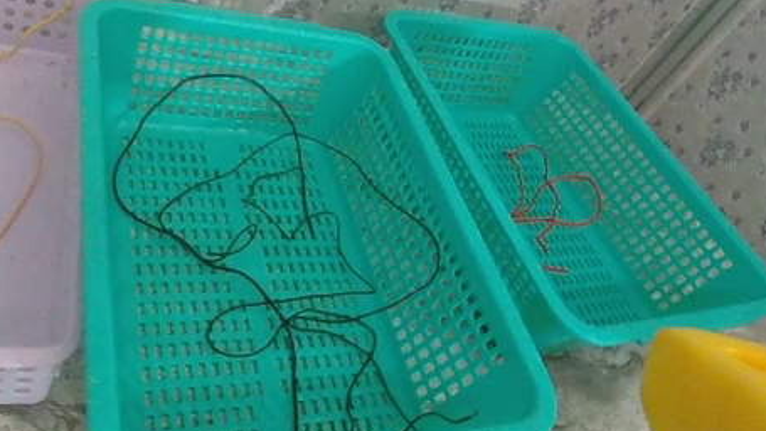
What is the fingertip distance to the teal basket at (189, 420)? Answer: ~13.6 inches
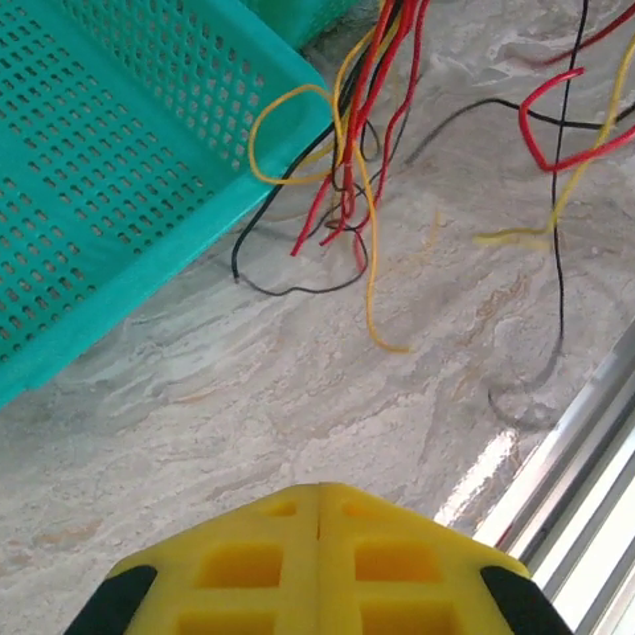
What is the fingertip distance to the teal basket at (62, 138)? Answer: ~13.2 inches
